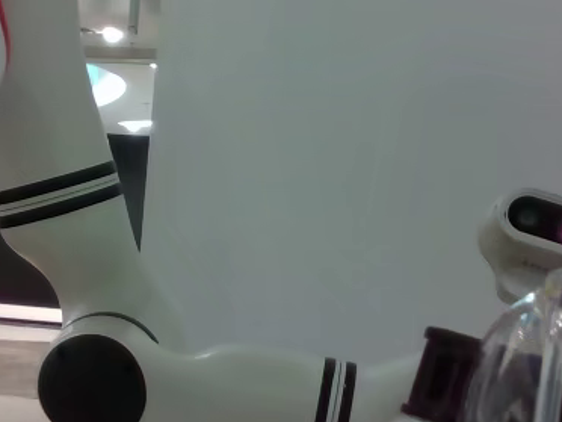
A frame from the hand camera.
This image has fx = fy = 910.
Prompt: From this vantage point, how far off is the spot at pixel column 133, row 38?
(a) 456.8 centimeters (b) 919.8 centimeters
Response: a

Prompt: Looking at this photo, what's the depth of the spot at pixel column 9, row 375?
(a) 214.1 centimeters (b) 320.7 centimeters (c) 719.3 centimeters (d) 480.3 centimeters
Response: d

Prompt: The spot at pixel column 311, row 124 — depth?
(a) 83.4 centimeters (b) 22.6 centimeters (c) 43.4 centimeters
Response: a

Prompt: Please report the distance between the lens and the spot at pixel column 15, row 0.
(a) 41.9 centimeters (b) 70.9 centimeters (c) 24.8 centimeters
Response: a

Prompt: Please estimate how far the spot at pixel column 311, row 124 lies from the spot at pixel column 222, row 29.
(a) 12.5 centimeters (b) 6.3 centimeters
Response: a

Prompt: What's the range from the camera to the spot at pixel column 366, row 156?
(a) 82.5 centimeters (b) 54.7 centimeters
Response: a

